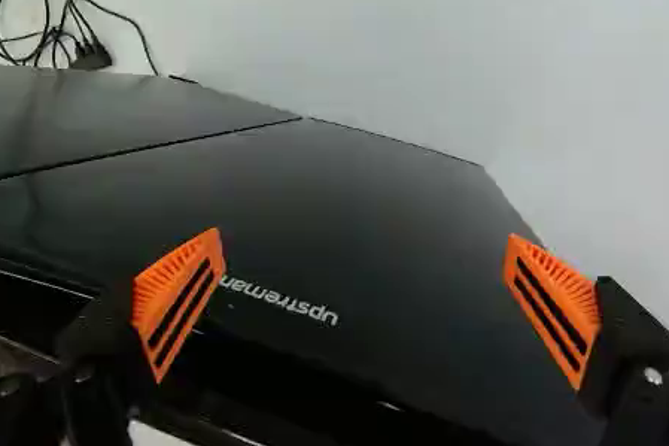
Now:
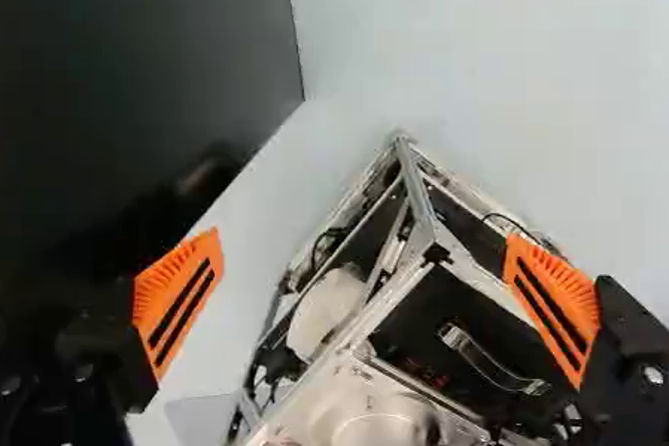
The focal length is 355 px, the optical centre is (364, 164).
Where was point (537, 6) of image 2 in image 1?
[573, 149]
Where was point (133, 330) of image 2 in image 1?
on the gripper
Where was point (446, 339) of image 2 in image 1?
out of view
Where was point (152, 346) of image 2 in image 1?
on the gripper
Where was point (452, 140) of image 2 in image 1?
hidden
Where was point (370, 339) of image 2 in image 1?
out of view
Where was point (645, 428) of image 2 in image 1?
on the gripper
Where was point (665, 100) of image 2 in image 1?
out of view
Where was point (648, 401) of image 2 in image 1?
on the gripper
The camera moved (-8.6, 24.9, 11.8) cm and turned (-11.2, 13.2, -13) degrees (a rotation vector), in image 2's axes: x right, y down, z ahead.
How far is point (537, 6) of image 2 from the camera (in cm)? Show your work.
Same point in image 1: (573, 149)
Lens distortion: small
Corrected for the turn = (573, 149) rotated by (11.2, -13.2, 13) degrees = (483, 119)
Disparity in y = 119 - 6 = 113 px
Pixels from centre = 119 - 164 = -45 px
Depth = (focal length · move down - pixels from centre · move ahead) / disparity = (355 · 24.9 - (-45) · 11.8) / 113 = (8839.5 - (-531)) / 113 = 9370.5 / 113 = 82.9 cm
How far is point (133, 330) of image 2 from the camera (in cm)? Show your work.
Same point in image 1: it moves with the camera, so can't triangulate
Estimated depth ≈ 11.3 cm
